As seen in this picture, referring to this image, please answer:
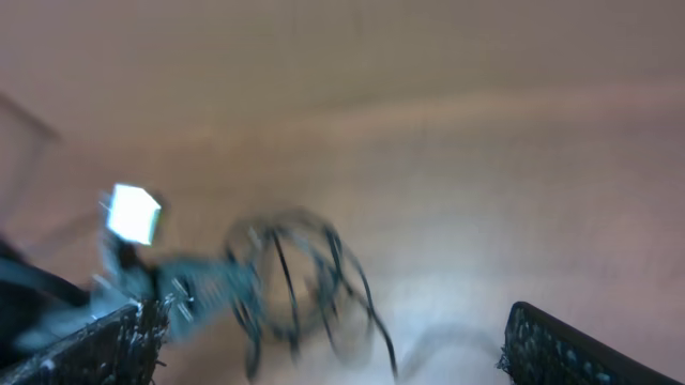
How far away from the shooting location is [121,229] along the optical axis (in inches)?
11.15

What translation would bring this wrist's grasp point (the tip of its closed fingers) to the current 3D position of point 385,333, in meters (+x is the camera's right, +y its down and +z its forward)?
(0.071, 0.183, 0.436)

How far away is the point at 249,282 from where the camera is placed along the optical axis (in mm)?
318

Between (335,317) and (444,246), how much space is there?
0.699 ft

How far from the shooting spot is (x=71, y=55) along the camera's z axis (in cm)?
65.6

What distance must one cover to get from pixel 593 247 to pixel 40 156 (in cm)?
125.4

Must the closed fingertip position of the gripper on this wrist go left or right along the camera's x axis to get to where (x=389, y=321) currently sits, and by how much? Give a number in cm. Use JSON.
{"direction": "right", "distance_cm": 7.7}

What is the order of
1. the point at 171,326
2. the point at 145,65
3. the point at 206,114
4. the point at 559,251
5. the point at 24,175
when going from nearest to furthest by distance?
the point at 171,326 < the point at 559,251 < the point at 145,65 < the point at 206,114 < the point at 24,175

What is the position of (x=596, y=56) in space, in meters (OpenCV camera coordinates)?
(0.448, -0.235, 0.598)

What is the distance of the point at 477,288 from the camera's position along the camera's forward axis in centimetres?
53.4

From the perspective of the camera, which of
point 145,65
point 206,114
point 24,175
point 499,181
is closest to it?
point 499,181

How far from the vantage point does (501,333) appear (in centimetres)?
49.8

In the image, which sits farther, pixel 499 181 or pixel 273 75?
pixel 273 75

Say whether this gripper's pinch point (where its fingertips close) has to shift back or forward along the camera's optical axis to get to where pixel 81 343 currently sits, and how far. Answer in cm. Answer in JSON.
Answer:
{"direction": "back", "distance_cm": 2.9}

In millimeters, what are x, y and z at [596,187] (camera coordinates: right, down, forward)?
(427, -5, 571)

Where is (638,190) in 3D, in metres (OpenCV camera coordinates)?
(0.482, 0.000, 0.554)

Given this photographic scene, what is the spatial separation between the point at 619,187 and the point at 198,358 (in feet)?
2.448

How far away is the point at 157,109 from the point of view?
778mm

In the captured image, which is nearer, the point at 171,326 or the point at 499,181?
the point at 171,326

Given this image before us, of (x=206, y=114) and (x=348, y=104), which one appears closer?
(x=348, y=104)

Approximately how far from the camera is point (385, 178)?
0.664 m

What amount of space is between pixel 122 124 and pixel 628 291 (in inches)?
40.99

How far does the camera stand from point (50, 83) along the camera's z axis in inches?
28.47

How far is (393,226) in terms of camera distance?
0.612 m

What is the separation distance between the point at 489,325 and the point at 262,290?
0.367 metres

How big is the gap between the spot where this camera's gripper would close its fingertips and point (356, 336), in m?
0.481

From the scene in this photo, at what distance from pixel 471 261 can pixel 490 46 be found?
36.7 centimetres
